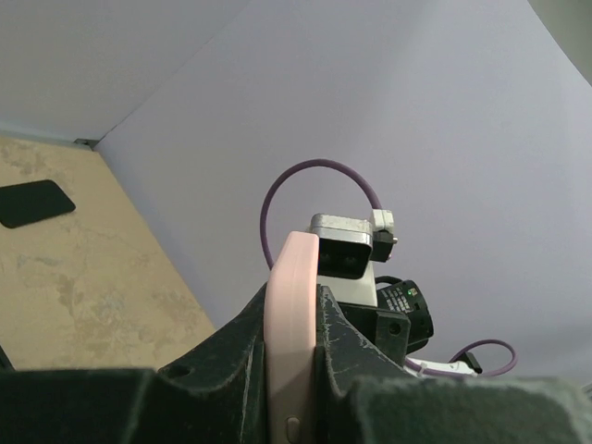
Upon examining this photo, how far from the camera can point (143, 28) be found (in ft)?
2.46

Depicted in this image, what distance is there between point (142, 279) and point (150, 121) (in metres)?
0.38

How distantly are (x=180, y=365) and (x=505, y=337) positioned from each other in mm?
832

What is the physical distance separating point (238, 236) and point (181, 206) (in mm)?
153

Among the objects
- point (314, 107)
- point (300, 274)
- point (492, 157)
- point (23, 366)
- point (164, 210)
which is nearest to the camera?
point (300, 274)

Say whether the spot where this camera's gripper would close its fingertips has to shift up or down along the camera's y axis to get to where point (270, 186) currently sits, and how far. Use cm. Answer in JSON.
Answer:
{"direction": "up", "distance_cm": 10.3}

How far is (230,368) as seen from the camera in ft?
0.24

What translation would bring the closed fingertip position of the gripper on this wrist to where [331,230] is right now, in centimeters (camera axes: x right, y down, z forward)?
(2.3, -2.0, 11.1)

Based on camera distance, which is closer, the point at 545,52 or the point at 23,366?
the point at 23,366

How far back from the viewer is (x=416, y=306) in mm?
341

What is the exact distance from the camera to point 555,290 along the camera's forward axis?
73.0 cm

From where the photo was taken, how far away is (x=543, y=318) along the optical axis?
73.6cm

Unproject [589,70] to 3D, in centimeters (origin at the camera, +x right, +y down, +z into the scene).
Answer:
(141.7, -73.0, 182.6)

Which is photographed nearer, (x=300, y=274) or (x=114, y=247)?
(x=300, y=274)

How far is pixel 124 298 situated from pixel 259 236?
11.67 inches

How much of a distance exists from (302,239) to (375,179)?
2.349ft

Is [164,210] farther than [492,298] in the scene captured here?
Yes

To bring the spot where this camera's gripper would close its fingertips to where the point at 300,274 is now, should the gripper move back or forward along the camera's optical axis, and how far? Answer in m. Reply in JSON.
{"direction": "back", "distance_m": 0.038}

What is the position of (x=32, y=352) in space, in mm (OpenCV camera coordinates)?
(-340, 170, 528)

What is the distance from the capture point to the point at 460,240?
2.553ft

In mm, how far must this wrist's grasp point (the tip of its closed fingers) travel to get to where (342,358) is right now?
70

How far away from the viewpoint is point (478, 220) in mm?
769

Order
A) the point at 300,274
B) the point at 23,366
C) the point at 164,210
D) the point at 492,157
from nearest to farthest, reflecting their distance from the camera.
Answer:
1. the point at 300,274
2. the point at 23,366
3. the point at 492,157
4. the point at 164,210

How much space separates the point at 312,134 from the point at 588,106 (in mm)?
538

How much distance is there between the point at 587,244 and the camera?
2.347 ft

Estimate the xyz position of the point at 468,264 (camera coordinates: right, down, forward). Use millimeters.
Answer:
(345, 84, 774)

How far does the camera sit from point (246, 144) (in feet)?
2.91
